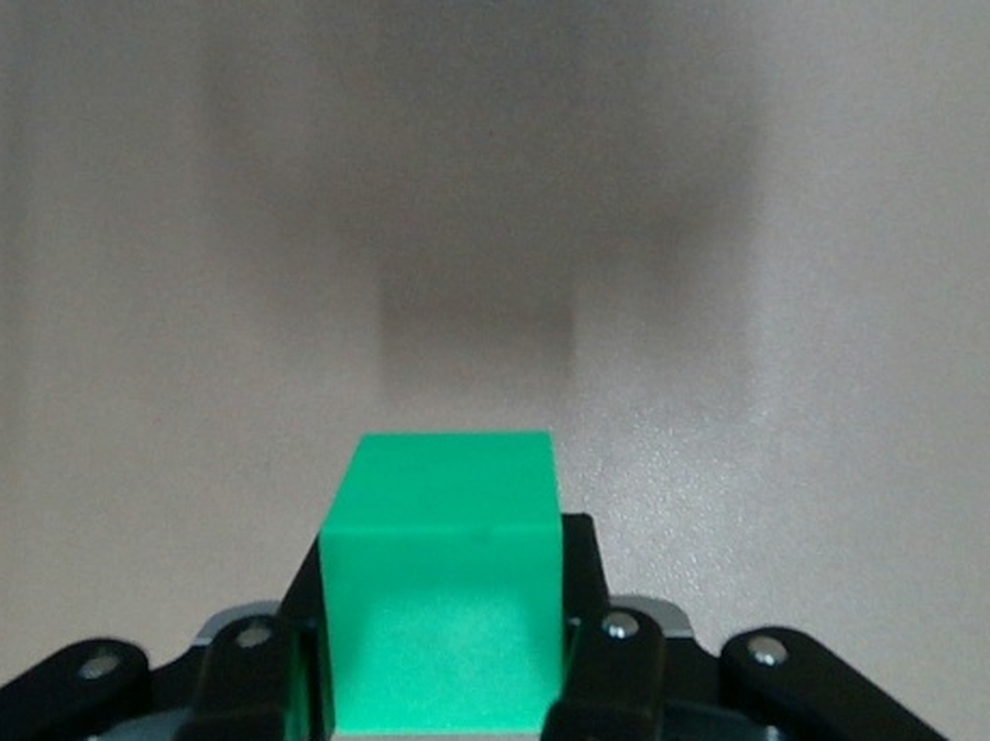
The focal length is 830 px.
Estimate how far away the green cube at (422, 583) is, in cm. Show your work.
Physical span ≈ 3.4 cm
Edges: (325, 585), (561, 581)
Span in the image = sqrt((561 - 325)^2 + (585 - 581)^2) = 236 px
Depth = focal length * physical span / span in the image = 830 * 3.4 / 236 = 12.0 cm
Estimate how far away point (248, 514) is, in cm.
22.6
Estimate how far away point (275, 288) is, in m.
0.22
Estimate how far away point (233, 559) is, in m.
0.23
